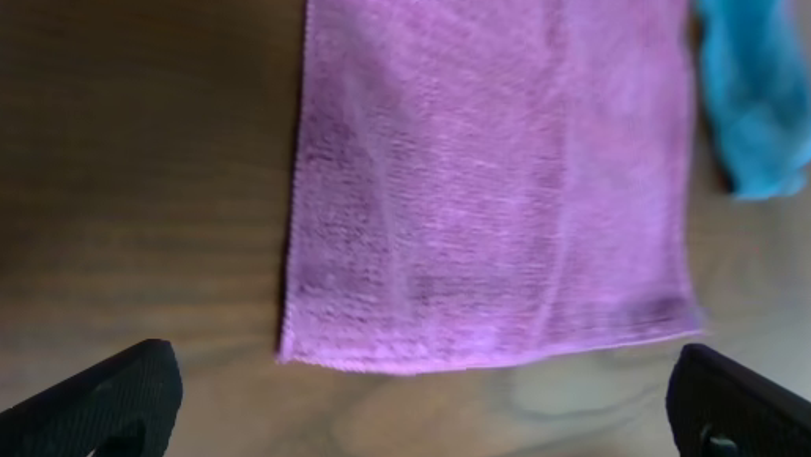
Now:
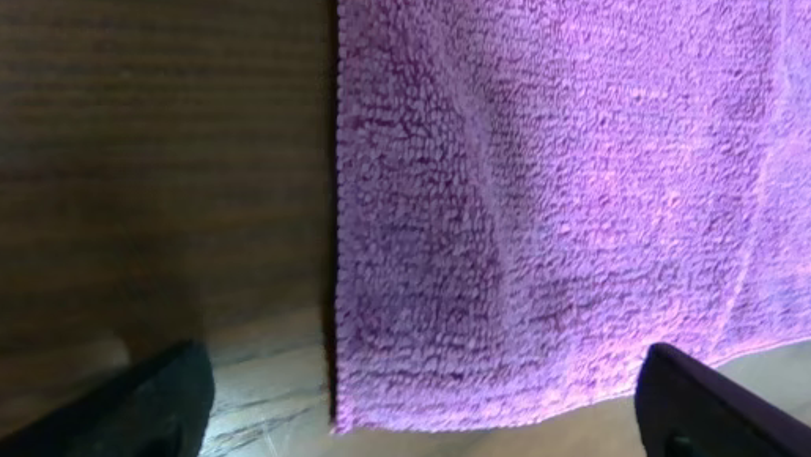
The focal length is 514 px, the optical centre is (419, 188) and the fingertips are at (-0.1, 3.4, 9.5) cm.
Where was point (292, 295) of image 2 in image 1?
[258, 265]
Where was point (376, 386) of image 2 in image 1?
[311, 321]
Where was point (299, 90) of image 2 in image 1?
[275, 135]
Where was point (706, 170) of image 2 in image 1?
[526, 219]
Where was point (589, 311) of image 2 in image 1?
[448, 298]
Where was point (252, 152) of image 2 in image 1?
[245, 168]
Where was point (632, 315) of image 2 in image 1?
[477, 306]
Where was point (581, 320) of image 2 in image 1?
[443, 303]
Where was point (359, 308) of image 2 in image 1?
[303, 272]
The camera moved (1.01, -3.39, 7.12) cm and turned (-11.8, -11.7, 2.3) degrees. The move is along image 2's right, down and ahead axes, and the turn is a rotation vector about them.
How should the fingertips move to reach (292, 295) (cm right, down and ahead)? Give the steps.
Same point in image 1: (258, 265)
Lens distortion: small
Without the rotation = (258, 265) rotated by (11.8, 11.7, -2.3) degrees = (370, 161)
Shift in y = 161 - 295 = -134 px
Pixels from centre = 161 - 188 = -27 px
Depth = (focal length * move down - pixels from centre * move ahead) / shift = (514 * (-3.39) - (-27) * 7.12) / (-134) = (-1742.46 - (-192.24)) / (-134) = -1550.22 / (-134) = 11.6 cm
Right of the camera = (x - centre x) * depth / focal length = (292 - 419) * 11.6 / 514 = -2.9 cm
Down from the camera = (y - centre y) * depth / focal length = (295 - 188) * 11.6 / 514 = 2.4 cm
Offset = (right, down, depth) - fingertips = (-2.9, 2.4, 11.6) - (-0.1, 3.4, 9.5) = (-2.8, -1.0, 2.1) cm
Would closing now pinch that exact spot? no
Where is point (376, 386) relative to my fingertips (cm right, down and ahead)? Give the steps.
Same point in image 1: (311, 321)
Lens distortion: small
Without the rotation = (311, 321) rotated by (11.8, 11.7, -2.3) degrees = (423, 212)
Shift in y = 212 - 386 = -174 px
Pixels from centre = 212 - 188 = 24 px
Depth = (focal length * move down - pixels from centre * move ahead) / shift = (514 * (-3.39) - 24 * 7.12) / (-174) = (-1742.46 - 170.88) / (-174) = -1913.34 / (-174) = 11.0 cm
Right of the camera = (x - centre x) * depth / focal length = (376 - 419) * 11.0 / 514 = -0.9 cm
Down from the camera = (y - centre y) * depth / focal length = (386 - 188) * 11.0 / 514 = 4.2 cm
Offset = (right, down, depth) - fingertips = (-0.9, 4.2, 11.0) - (-0.1, 3.4, 9.5) = (-0.8, 0.8, 1.5) cm
Would closing now pinch that exact spot? maybe
